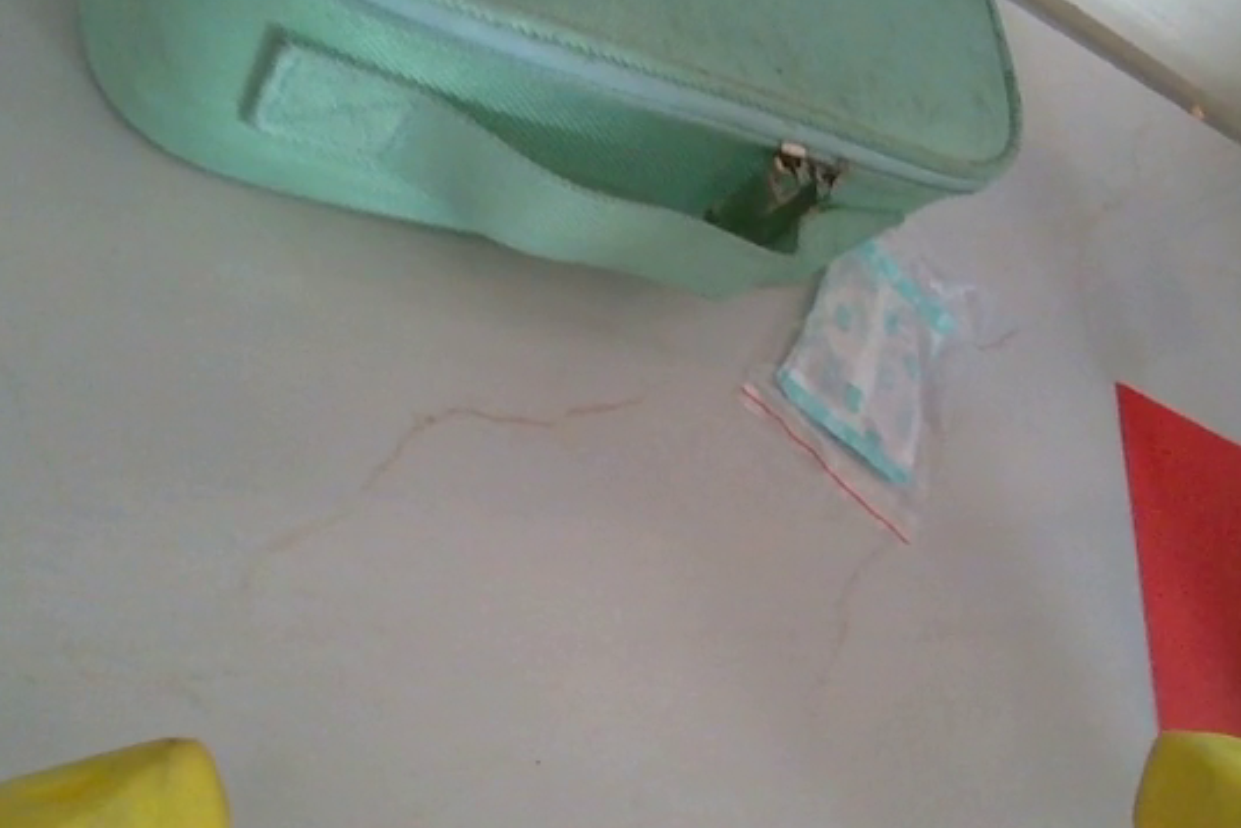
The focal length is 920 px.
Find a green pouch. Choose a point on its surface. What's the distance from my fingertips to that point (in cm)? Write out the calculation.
Where the fingertips would meet: pixel (677, 783), depth ≈ 9.4 cm
Green pouch: pixel (569, 28), depth ≈ 19.0 cm
Ahead = object depth - fingertip depth = 19.0 - 9.4 = 9.6 cm
Right of the fingertips ≈ -2.1 cm
Down from the fingertips ≈ -12.2 cm
Distance = sqrt(ahead^2 + right^2 + down^2) = sqrt(9.6^2 + (-2.1)^2 + (-12.2)^2) = 15.7 cm
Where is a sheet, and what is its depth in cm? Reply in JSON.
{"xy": [1218, 585], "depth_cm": 48.0}
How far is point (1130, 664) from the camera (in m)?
0.413
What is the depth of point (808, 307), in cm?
34.3
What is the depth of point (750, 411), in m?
0.314
